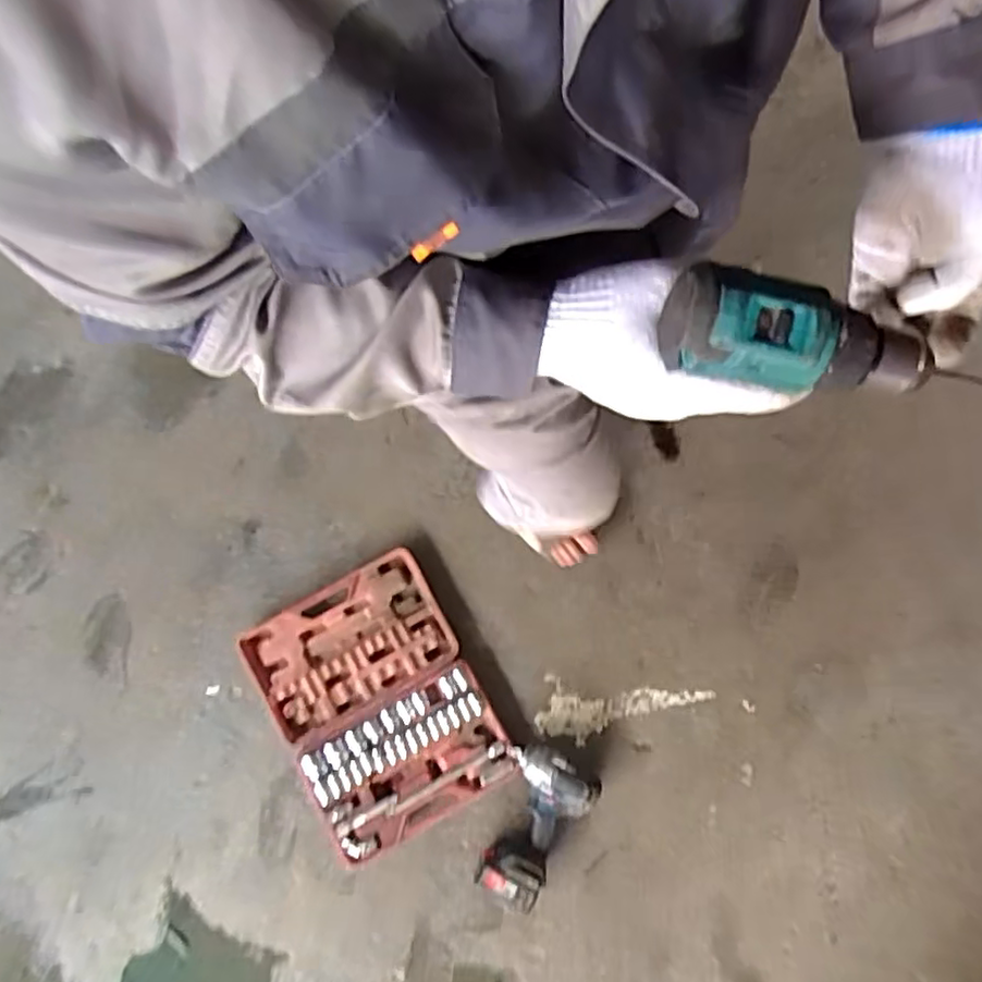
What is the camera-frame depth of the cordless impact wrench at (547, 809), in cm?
130.2
